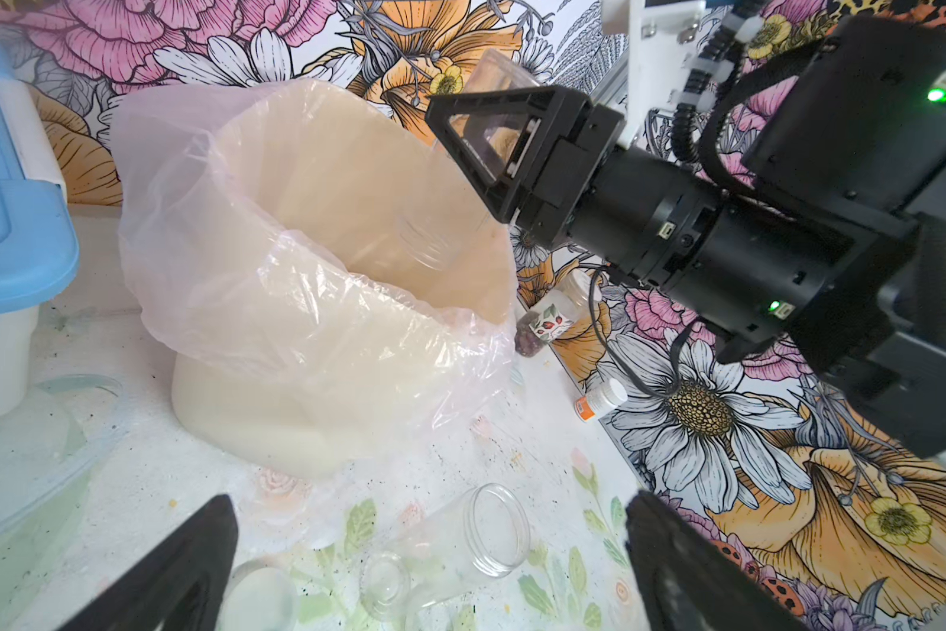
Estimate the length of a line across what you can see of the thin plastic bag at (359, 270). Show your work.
Physical size ≈ 25.9 cm
Opposite edges: (131, 290), (512, 258)
Size in pixels = √((512 - 131)² + (290 - 258)²) = 382 px
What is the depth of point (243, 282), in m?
0.197
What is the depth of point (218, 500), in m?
0.091
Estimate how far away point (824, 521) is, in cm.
59.9
